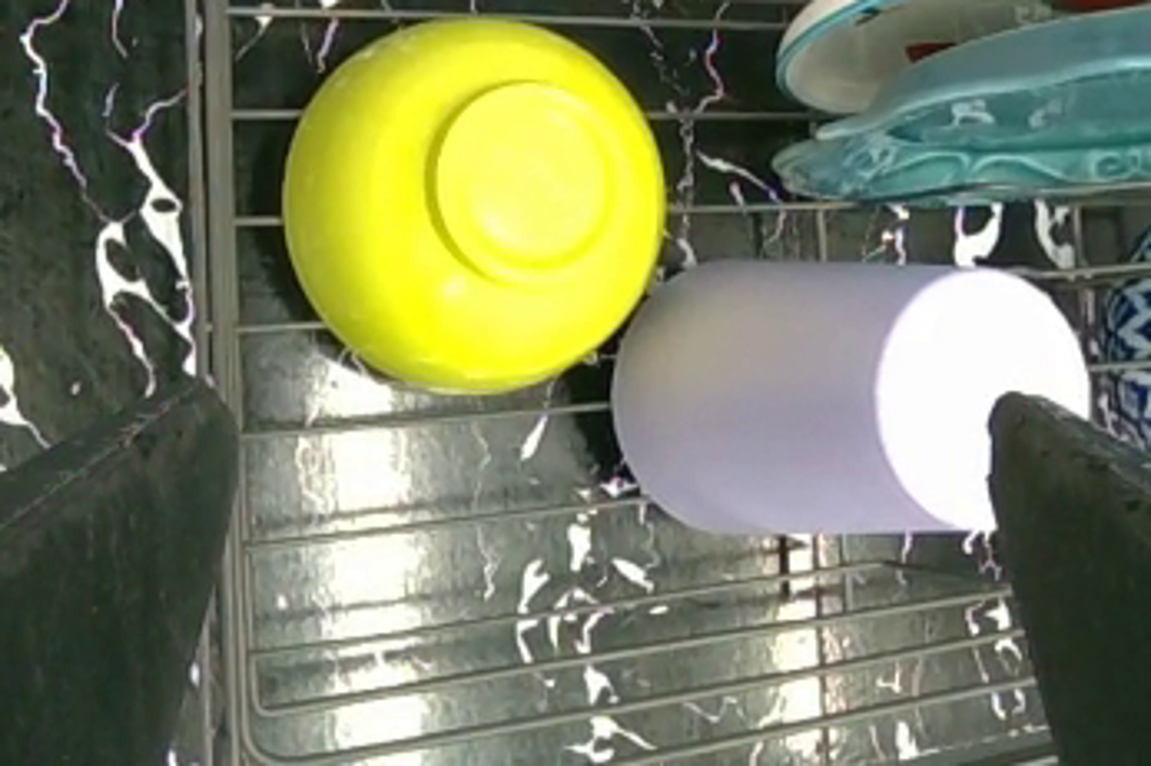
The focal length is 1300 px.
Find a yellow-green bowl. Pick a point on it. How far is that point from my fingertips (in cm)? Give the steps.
Where the fingertips would meet: pixel (618, 415), depth ≈ 14.9 cm
Yellow-green bowl: pixel (472, 170), depth ≈ 32.8 cm
Ahead = object depth - fingertip depth = 32.8 - 14.9 = 17.9 cm
Right of the fingertips ≈ -3.9 cm
Down from the fingertips ≈ -3.9 cm
Straight-line distance = sqrt(ahead^2 + right^2 + down^2) = sqrt(17.9^2 + (-3.9)^2 + (-3.9)^2) = 18.7 cm
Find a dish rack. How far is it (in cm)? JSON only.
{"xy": [485, 674], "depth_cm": 39.6}
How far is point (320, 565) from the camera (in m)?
0.38
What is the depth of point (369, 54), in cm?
35.6
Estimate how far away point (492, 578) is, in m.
0.40
